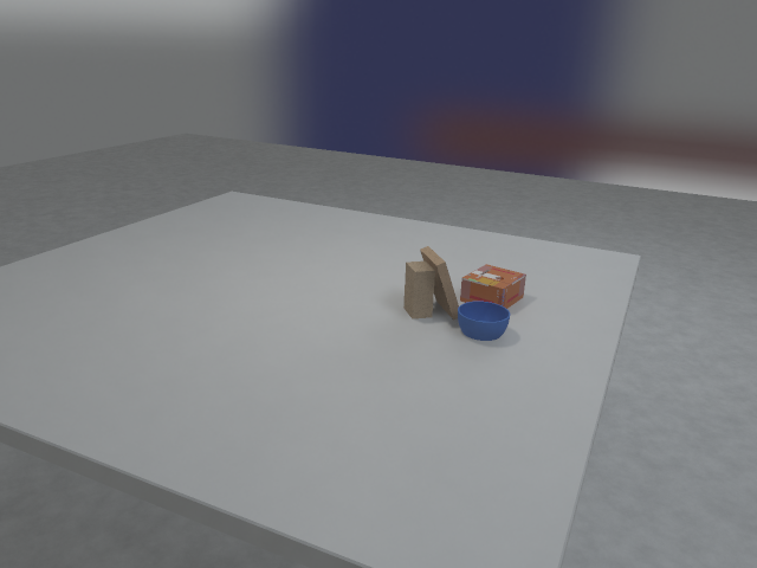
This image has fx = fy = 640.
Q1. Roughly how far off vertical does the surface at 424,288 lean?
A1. ~0°.

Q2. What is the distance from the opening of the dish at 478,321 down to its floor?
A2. ~30 mm.

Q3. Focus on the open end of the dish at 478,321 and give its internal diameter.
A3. ~78 mm.

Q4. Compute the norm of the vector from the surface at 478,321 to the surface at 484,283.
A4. ~139 mm.

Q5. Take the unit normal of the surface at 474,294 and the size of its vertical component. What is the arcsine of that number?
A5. ~0°.

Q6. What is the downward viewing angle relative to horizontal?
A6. ~22°.

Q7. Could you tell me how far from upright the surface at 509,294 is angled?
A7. ~1°.

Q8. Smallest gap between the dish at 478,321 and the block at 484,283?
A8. ~47 mm.

